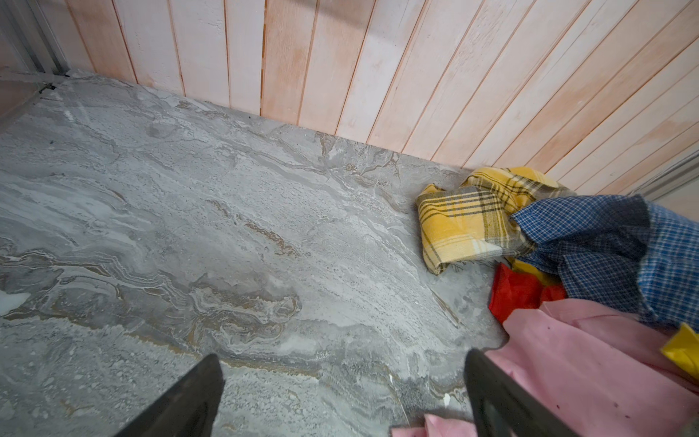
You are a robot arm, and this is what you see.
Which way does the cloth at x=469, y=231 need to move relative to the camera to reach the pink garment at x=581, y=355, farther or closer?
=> closer
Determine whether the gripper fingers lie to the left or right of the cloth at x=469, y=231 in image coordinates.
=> left
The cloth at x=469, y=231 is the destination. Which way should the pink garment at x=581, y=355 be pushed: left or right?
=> left
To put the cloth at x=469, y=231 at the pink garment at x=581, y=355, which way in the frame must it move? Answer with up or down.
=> down
